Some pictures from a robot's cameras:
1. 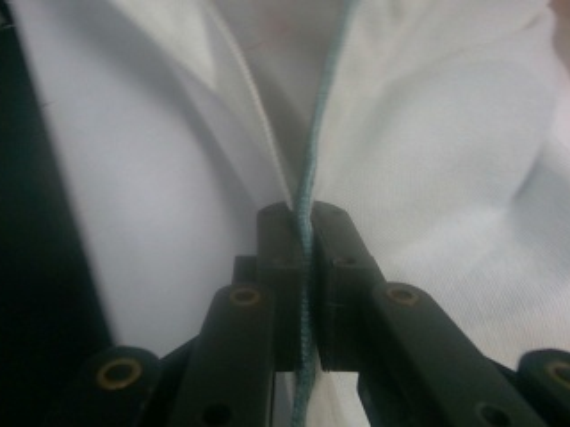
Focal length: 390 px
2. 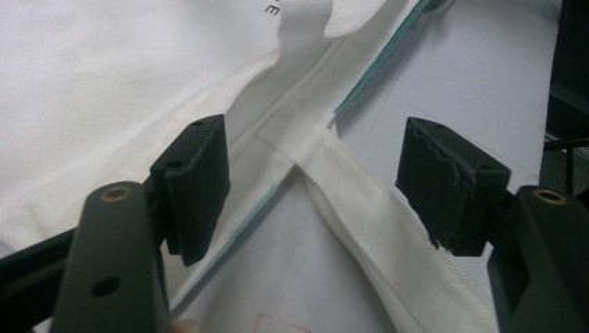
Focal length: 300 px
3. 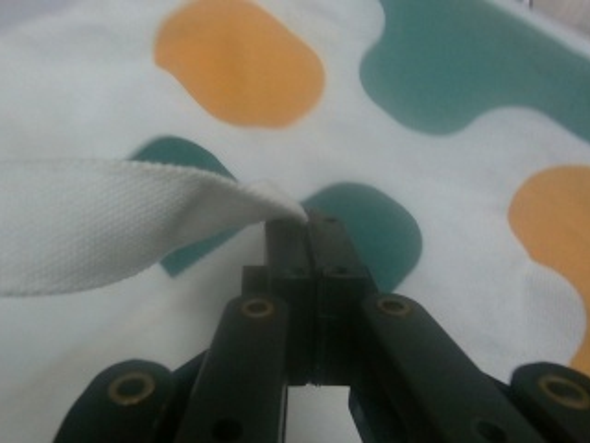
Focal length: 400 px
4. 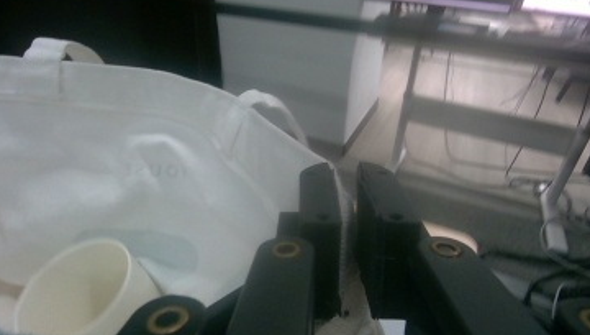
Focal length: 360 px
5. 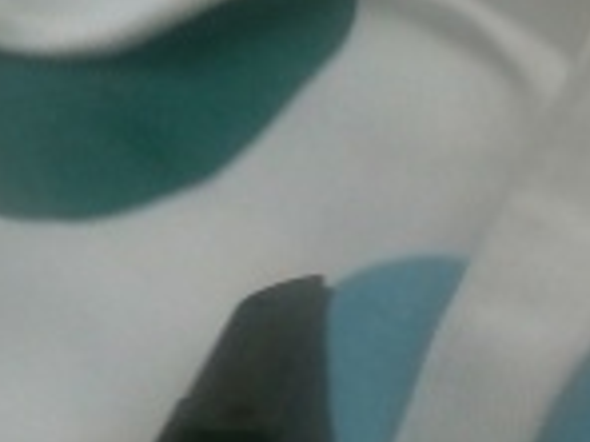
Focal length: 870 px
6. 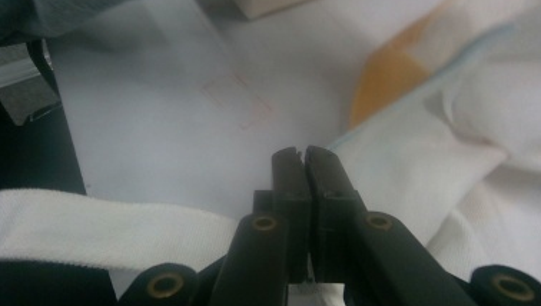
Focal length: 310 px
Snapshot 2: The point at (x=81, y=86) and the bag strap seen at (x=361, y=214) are 146mm apart.
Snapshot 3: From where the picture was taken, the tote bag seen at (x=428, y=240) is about 166mm away.
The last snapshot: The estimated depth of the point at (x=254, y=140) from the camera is 186mm.
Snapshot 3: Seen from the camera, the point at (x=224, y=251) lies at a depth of 140mm.
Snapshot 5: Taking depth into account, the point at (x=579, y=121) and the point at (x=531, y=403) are 65mm apart.
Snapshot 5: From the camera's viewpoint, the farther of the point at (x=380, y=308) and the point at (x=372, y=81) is the point at (x=372, y=81).
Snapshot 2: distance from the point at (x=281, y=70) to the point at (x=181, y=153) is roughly 86mm
